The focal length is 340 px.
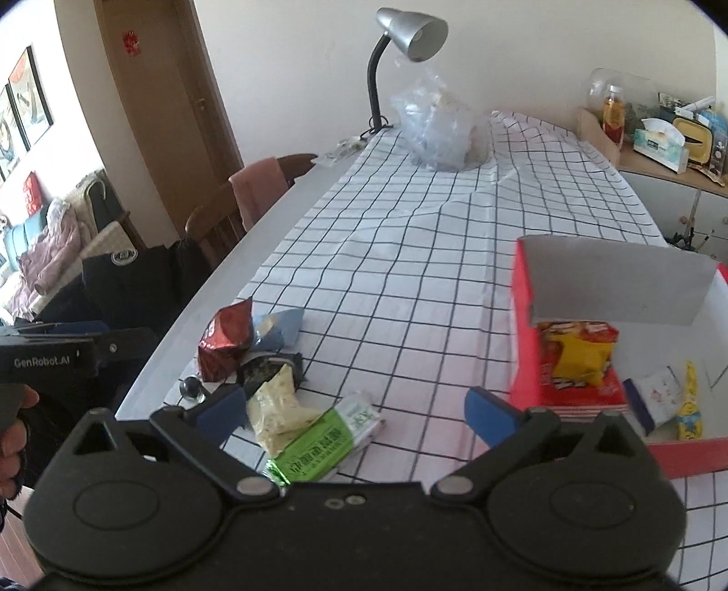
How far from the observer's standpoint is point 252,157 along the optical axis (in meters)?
1.26

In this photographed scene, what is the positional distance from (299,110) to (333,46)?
0.919 feet

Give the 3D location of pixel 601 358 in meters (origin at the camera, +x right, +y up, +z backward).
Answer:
(0.228, -0.046, -0.255)

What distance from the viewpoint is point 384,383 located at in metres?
0.35

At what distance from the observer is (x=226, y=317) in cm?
36.3

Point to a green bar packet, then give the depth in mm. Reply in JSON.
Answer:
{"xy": [326, 441], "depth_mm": 288}

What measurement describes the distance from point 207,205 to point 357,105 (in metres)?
0.61

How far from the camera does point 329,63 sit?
912 mm

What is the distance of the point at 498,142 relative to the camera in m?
0.76

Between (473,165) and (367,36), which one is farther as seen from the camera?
(367,36)

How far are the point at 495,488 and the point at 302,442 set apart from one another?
0.26 meters

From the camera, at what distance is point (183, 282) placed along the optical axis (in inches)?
30.46

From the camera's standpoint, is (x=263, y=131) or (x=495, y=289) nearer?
(x=495, y=289)

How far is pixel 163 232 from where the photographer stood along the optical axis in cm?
201.6

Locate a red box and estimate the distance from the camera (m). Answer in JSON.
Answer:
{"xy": [528, 318], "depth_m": 0.243}

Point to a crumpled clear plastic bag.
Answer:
(436, 132)

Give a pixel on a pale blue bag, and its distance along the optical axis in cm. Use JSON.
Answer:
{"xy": [277, 328], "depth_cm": 40.2}

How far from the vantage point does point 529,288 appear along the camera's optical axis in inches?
9.92

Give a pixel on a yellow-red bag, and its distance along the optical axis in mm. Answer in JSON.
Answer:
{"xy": [578, 350], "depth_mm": 266}

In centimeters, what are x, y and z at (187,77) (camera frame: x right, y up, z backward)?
(-132.2, 180.9, -192.8)

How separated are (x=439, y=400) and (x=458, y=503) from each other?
278 mm

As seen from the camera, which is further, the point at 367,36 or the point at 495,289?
the point at 367,36

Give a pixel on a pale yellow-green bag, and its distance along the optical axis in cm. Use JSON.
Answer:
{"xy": [280, 404], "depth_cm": 30.2}
